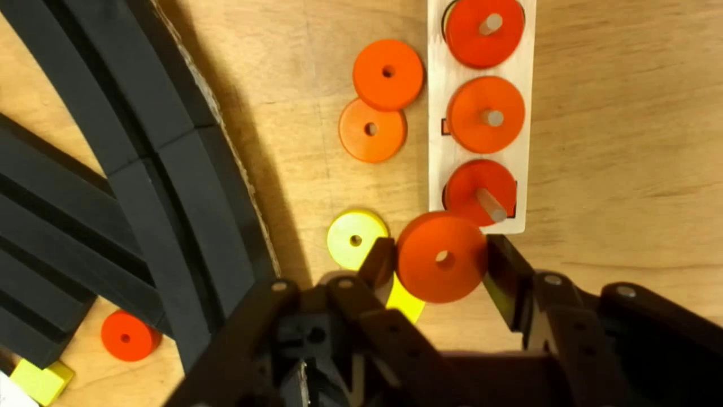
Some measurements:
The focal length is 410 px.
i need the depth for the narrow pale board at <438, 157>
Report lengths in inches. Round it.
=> About 9 inches.
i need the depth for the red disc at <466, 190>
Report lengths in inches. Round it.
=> About 9 inches.
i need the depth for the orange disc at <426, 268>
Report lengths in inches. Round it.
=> About 6 inches.
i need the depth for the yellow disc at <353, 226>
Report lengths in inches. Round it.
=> About 10 inches.
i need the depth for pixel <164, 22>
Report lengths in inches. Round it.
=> About 8 inches.
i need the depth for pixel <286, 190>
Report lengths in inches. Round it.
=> About 10 inches.
